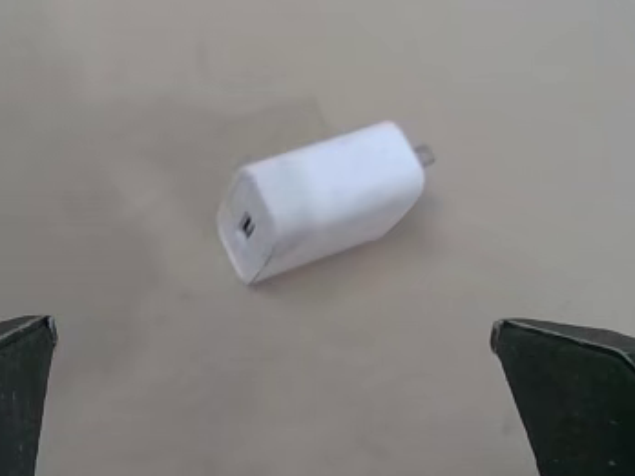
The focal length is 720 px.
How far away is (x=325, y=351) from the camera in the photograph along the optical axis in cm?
19.5

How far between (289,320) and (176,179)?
5.2 cm

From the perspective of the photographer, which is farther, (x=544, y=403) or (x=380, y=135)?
(x=380, y=135)

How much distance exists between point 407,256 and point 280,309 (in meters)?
0.04

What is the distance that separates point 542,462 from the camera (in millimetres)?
94

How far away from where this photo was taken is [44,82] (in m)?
0.20

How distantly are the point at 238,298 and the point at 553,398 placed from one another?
4.57 inches

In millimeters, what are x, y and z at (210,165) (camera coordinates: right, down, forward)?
(-32, -22, 213)

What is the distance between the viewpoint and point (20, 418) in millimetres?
84

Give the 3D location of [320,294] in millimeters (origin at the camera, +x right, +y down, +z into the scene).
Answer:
(0, 16, 204)

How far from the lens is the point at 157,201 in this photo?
0.20 m

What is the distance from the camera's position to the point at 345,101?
241mm

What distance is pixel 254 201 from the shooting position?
18.4 centimetres

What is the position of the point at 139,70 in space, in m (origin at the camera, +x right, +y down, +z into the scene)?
(-0.055, -0.052, 0.219)

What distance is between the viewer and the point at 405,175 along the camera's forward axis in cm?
19.9

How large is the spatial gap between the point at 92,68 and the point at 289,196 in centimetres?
7.9

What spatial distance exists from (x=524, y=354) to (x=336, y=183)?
0.320 feet

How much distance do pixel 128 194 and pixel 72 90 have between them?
0.04 meters

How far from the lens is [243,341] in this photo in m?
0.19
